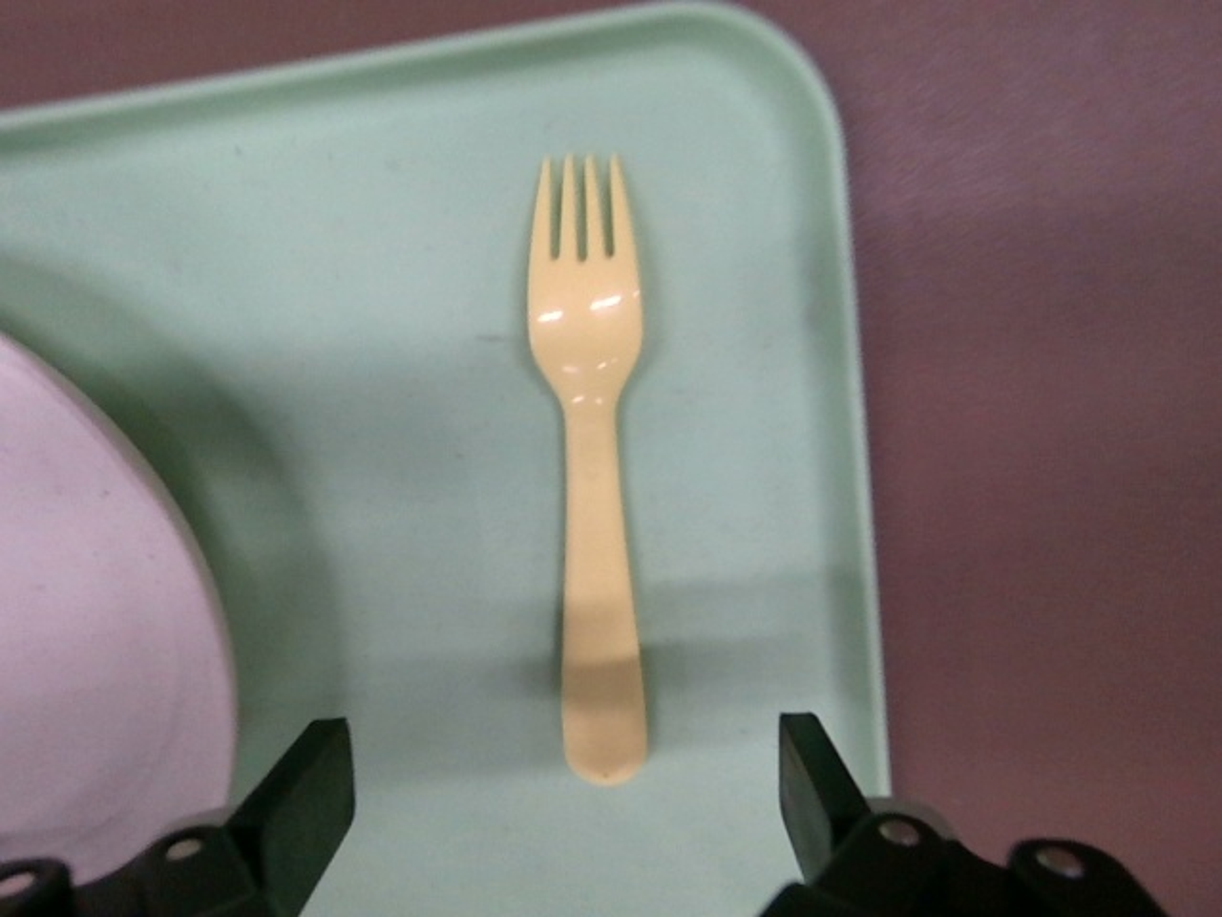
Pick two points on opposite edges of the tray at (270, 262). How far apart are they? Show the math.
Real size ≈ 16.9 cm
Edge pixels: (179, 500), (864, 446)
Size in pixels = √((864 - 179)² + (500 - 446)²) = 687 px
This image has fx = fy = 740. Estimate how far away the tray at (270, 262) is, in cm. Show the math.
Depth = focal length · real size / size in pixels = 740 · 16.9 / 687 = 18.2 cm
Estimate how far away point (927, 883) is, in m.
0.09
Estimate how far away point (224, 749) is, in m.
0.19
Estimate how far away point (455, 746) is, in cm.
20.0
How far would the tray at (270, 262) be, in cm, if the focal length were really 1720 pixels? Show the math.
Depth = focal length · real size / size in pixels = 1720 · 16.9 / 687 = 42.3 cm
